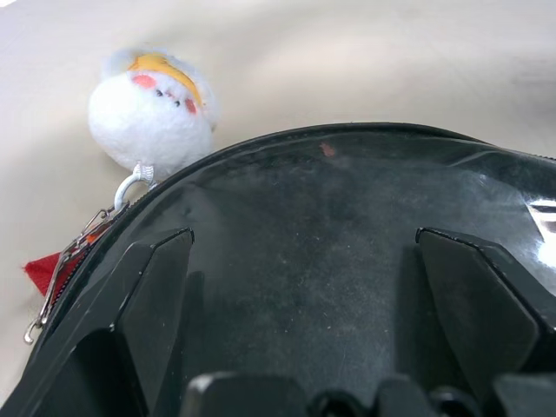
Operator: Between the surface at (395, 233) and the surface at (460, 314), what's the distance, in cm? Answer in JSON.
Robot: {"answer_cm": 3.7}
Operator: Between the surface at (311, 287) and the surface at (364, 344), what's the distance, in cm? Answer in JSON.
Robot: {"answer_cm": 2.2}
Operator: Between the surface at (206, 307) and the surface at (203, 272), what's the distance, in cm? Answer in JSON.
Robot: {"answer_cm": 1.3}
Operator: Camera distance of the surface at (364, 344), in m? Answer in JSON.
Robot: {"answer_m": 0.093}
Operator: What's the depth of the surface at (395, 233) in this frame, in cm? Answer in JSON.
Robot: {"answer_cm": 11.3}
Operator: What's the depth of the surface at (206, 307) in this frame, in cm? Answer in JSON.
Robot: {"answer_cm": 10.4}
